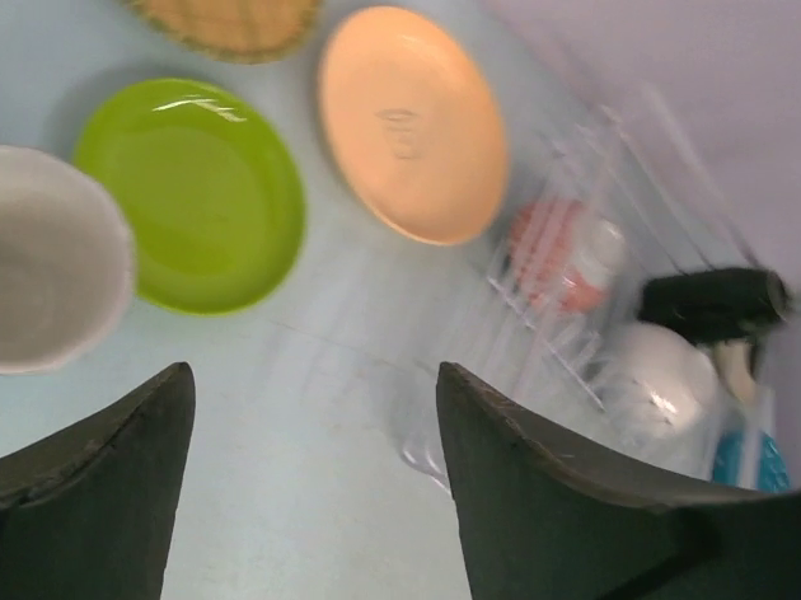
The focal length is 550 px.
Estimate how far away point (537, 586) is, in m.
0.079
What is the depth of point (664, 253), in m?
0.689
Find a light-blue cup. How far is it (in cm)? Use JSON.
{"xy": [5, 261], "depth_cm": 28.7}
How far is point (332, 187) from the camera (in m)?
0.416
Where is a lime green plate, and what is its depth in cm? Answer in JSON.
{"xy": [184, 153], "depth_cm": 34.9}
